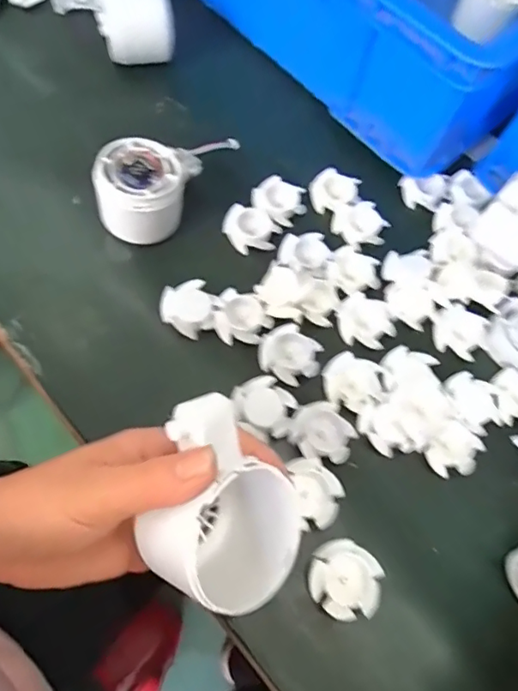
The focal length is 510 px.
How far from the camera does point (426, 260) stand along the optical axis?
0.40 metres

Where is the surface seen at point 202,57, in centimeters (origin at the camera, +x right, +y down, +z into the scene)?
(-4.9, -25.3, 45.0)

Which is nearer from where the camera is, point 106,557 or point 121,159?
point 106,557

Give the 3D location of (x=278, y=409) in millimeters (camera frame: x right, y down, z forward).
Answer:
(13, 42, 334)

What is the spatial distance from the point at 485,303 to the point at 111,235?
28.6 cm

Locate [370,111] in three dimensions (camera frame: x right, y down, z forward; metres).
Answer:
(0.095, -0.200, 0.436)

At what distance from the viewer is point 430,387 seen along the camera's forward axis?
34.9cm

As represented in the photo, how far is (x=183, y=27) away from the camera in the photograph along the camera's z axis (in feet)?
1.53

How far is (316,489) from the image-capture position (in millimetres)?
325

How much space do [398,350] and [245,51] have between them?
0.31 meters

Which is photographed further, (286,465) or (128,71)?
(128,71)

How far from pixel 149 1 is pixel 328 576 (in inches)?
18.44

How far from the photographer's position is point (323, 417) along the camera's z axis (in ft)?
1.12

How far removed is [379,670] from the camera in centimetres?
29.3

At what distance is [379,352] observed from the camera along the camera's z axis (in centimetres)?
37.5

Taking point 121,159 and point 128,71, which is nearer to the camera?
point 121,159

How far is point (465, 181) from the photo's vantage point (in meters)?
0.44

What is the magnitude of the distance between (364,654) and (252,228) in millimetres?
296

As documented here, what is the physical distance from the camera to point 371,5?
37.0cm

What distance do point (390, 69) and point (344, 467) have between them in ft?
1.01

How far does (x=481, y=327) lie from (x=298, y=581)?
8.79 inches

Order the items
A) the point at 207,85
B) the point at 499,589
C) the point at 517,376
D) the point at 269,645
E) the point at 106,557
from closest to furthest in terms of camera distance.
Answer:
the point at 106,557 < the point at 269,645 < the point at 499,589 < the point at 517,376 < the point at 207,85

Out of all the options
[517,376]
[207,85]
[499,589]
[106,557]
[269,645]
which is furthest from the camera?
[207,85]
